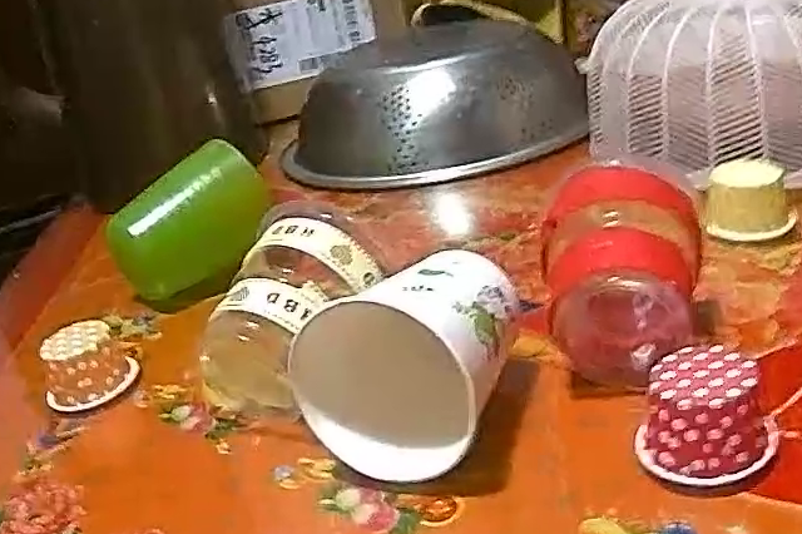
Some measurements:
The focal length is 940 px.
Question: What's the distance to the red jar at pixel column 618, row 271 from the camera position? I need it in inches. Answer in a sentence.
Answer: It's roughly 13.2 inches from the lens.

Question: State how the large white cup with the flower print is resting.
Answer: It is lying on its side with its open end facing the camera.

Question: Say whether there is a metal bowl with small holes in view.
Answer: Yes, there is.

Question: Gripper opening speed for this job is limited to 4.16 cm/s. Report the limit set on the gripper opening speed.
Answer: 4.16 cm/s

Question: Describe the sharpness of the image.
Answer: Somewhat soft and grainy

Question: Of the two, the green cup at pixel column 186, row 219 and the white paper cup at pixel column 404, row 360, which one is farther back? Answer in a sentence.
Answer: The green cup, it's more distant.

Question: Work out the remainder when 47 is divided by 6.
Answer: The remainder is 5.

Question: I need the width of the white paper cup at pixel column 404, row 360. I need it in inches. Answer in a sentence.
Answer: I'd put it at 3.3 inches.

